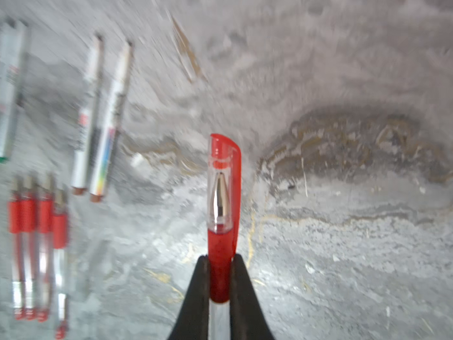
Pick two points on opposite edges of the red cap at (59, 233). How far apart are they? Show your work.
Real span ≈ 3.3 cm
Opposite edges: (59, 214), (59, 248)
Apparent span = 248 - 214 = 34 px
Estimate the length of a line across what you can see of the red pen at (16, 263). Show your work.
Real span ≈ 14.1 cm
Opposite edges: (13, 179), (18, 319)
Apparent span = √((18 - 13)² + (319 - 179)²) = 140 px
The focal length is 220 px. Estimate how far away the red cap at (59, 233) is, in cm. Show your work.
Depth = focal length × real span / apparent span = 220 × 3.3 / 34 = 21.4 cm
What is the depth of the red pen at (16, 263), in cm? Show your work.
Depth = focal length × real span / apparent span = 220 × 14.1 / 140 = 22.2 cm
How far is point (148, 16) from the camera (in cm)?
18.7
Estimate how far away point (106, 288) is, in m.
0.204
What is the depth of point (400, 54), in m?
0.144
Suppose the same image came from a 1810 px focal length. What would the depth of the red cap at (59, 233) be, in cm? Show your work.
Depth = focal length × real span / apparent span = 1810 × 3.3 / 34 = 175.7 cm
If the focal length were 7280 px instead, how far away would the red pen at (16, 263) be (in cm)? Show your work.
Depth = focal length × real span / apparent span = 7280 × 14.1 / 140 = 733.2 cm
